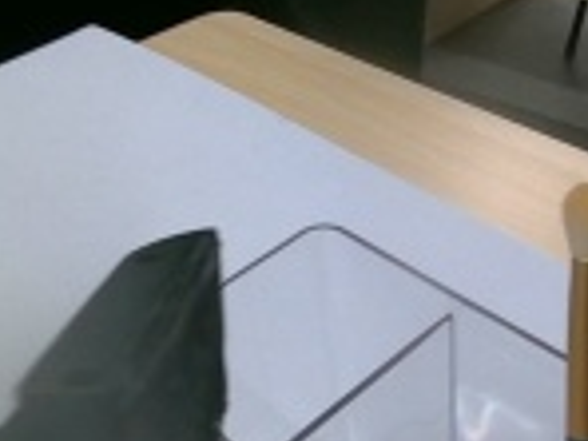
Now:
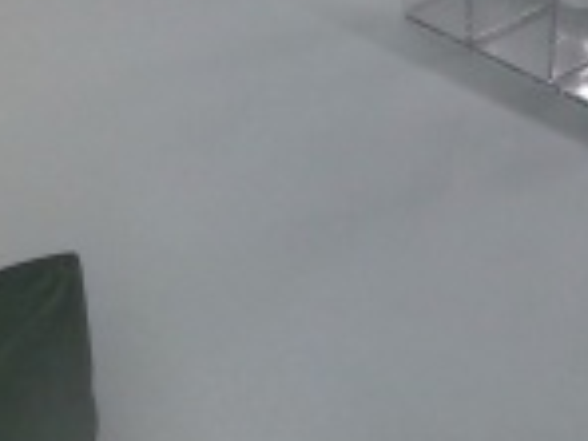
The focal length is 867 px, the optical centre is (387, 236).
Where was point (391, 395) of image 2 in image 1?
out of view
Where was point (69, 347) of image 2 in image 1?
on the gripper
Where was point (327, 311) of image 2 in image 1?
out of view
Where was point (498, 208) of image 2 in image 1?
out of view
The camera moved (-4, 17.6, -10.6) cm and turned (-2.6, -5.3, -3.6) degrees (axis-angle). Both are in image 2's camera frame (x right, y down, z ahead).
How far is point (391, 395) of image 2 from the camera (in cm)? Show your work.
Match in image 1: out of view, so can't triangulate
Estimated depth ≈ 21.1 cm
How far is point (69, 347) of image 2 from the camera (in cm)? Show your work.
Match in image 1: it moves with the camera, so can't triangulate
Estimated depth ≈ 8.7 cm
